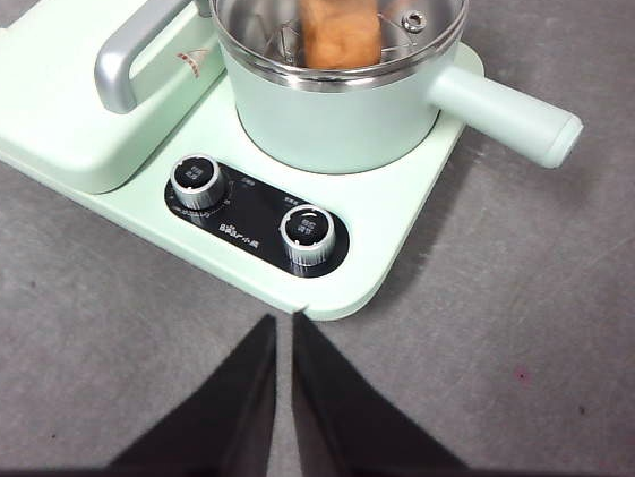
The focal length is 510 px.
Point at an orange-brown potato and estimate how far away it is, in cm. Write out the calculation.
Pixel: (339, 17)
Opposite edges: (303, 25), (380, 24)
Span in the image = sqrt((380 - 303)^2 + (25 - 24)^2) = 77 px
Physical span ≈ 4.8 cm
Depth = focal length * physical span / span in the image = 510 * 4.8 / 77 = 31.8 cm
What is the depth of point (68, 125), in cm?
35.1
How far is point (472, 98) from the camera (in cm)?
29.8
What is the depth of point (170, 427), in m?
0.075
